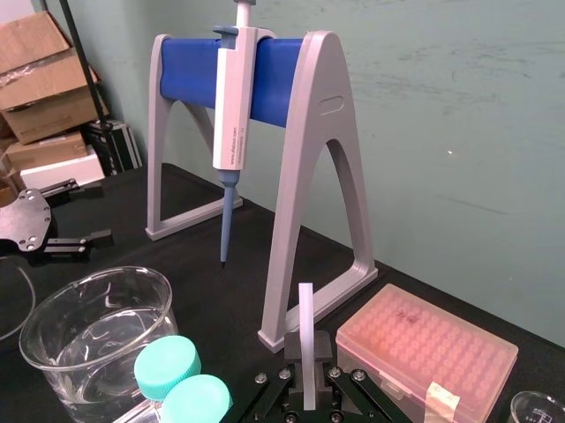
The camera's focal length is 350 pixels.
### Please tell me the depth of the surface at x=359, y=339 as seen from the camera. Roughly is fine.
Estimated at 28 cm.

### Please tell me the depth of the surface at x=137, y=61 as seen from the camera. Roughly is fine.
Estimated at 133 cm.

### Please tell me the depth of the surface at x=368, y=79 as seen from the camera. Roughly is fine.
Estimated at 66 cm.

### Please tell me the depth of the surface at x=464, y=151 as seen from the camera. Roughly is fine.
Estimated at 58 cm.

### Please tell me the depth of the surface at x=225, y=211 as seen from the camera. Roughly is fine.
Estimated at 35 cm.

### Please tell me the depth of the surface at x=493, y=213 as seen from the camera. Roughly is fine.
Estimated at 59 cm.

